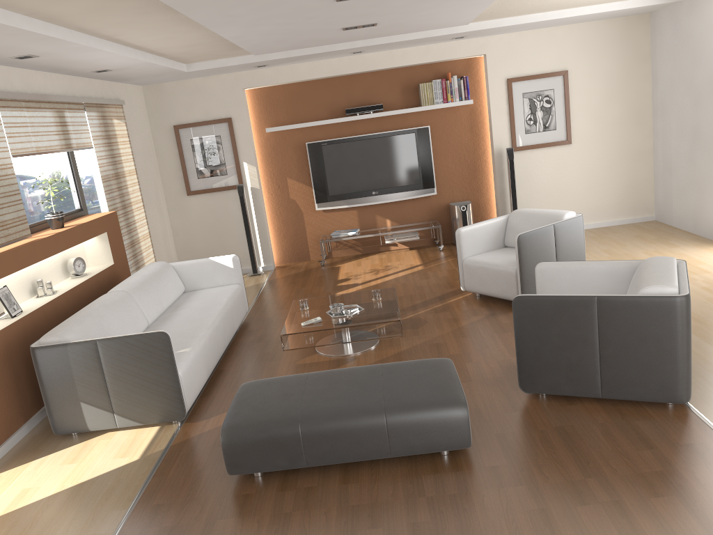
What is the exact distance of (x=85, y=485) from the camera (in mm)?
3437

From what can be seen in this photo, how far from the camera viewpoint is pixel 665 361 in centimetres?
329

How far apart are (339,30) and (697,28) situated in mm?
3864

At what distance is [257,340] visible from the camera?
5.42 m

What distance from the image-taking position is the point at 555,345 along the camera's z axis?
3525mm

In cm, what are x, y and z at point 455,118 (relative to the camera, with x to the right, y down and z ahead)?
(127, -190, 790)

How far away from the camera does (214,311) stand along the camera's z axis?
5.13 m

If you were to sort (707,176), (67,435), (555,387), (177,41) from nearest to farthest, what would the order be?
(555,387) < (67,435) < (177,41) < (707,176)

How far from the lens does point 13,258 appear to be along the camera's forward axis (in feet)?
14.2

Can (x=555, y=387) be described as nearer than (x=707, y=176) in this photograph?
Yes

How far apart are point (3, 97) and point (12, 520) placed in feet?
9.94

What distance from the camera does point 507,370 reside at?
13.6 feet

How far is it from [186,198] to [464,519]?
243 inches

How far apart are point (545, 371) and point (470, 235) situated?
2.35 metres

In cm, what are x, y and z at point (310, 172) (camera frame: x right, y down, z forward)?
(-59, -123, 800)

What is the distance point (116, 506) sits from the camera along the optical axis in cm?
319

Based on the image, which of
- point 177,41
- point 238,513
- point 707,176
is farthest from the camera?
point 707,176

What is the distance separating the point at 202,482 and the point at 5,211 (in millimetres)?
2575

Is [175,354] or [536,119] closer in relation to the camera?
[175,354]

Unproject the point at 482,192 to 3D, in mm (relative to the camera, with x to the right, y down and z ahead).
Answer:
(1661, -984, 8118)

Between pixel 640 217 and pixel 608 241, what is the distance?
1.06m

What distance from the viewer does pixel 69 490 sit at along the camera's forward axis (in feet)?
11.2

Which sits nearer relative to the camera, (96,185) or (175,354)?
(175,354)
